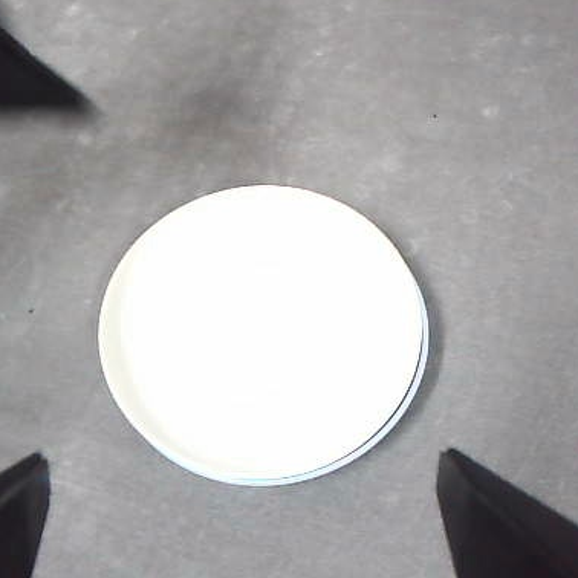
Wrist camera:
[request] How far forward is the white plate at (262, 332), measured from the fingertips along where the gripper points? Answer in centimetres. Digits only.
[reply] 31.9
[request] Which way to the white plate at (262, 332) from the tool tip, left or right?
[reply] right
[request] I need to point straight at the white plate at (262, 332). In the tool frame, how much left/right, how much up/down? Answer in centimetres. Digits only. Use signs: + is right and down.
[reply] (1.3, 10.9)
